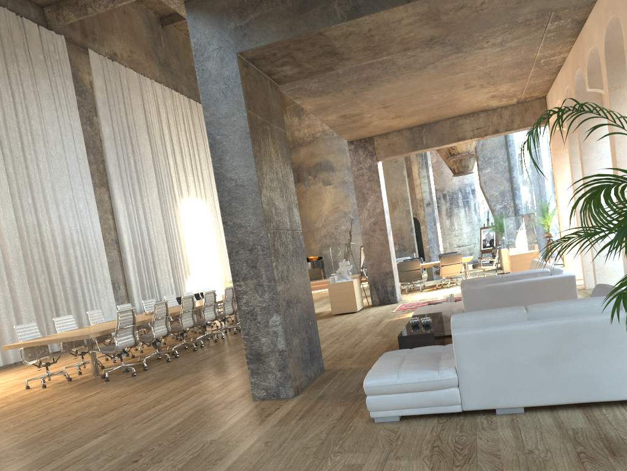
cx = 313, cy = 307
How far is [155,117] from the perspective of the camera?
19.4 meters

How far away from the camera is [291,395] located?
17.2ft

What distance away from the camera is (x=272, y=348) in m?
5.23

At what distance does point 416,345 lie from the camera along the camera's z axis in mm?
5509

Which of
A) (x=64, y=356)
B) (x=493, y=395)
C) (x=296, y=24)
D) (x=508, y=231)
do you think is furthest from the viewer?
(x=508, y=231)

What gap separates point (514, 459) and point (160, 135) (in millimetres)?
19228

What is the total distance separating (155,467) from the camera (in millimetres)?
3847

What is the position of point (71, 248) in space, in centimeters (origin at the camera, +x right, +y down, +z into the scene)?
(-653, -163, 1454)

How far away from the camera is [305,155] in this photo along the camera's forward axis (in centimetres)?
2648

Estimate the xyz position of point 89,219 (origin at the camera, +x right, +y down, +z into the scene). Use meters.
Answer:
(-6.39, -2.52, 15.36)

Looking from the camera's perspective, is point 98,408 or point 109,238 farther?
point 109,238

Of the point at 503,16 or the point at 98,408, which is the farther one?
the point at 98,408

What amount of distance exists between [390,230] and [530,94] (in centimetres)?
409

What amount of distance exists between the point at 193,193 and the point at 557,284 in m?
17.2

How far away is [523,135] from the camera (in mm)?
46568

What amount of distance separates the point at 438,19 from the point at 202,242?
17.6 m

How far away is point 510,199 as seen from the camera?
17550 millimetres

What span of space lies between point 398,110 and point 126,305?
6.76m

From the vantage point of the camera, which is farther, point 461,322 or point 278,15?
point 278,15

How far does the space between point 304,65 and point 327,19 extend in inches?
33.9

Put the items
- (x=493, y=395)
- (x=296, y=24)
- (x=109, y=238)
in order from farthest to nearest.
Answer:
(x=109, y=238)
(x=296, y=24)
(x=493, y=395)

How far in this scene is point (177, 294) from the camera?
19296 millimetres

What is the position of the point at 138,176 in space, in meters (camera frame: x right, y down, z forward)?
(-5.83, -4.38, 17.88)
